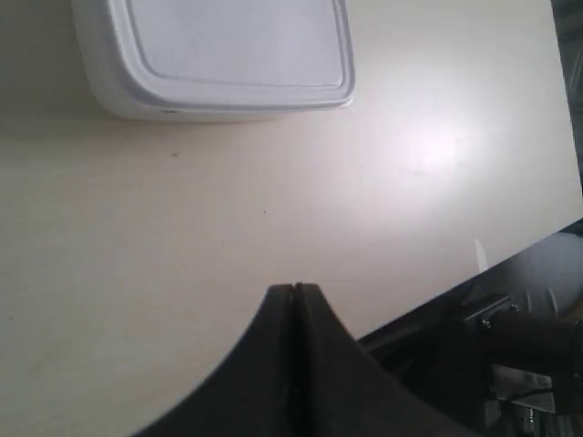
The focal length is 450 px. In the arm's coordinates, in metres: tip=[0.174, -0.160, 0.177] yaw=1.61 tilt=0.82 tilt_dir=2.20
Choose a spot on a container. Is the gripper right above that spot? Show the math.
Container: pixel (219, 55)
Going straight down, the gripper lands at: (75, 267)
Error right in the picture ~ 0.060 m
Error up in the picture ~ 0.125 m
Picture right, in the arm's axes = (cos(yaw), sin(yaw)) = (cos(1.61), sin(1.61)) = (-0.039, 0.999)
Picture up, in the arm's axes = (-sin(yaw), cos(yaw)) = (-0.999, -0.039)
Move = error right * picture right + error up * picture up = 0.060 * (-0.039, 0.999) + 0.125 * (-0.999, -0.039) = (-0.127, 0.055) m
Target = tip + move = (0.174, -0.160) + (-0.127, 0.055) = (0.047, -0.105) m
Length of the move = sqrt((-0.127)**2 + 0.055**2) = 0.138 m
Lined up (within 0.02 m)? 0.138 >= 0.02, so no
